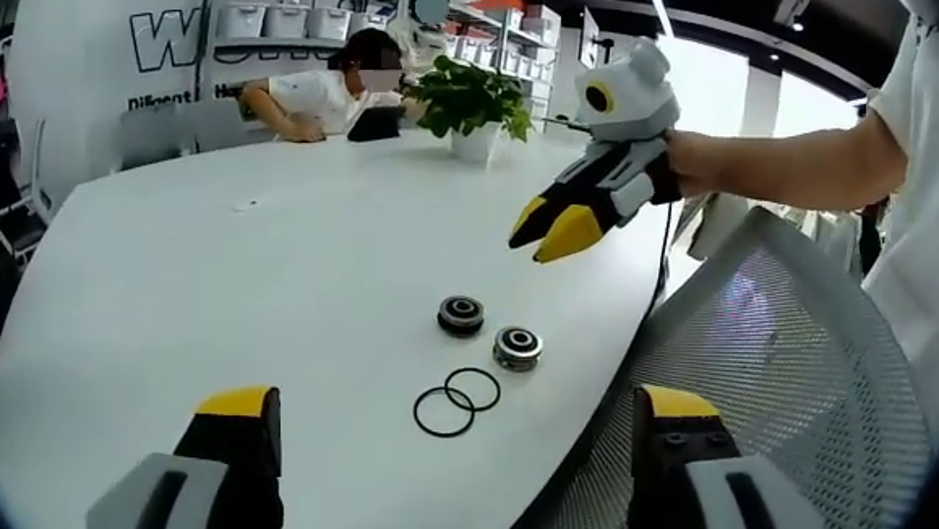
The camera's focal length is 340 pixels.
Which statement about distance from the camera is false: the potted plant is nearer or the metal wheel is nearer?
the potted plant is nearer
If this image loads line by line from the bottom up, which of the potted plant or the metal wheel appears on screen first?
the metal wheel
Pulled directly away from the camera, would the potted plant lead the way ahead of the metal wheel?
yes
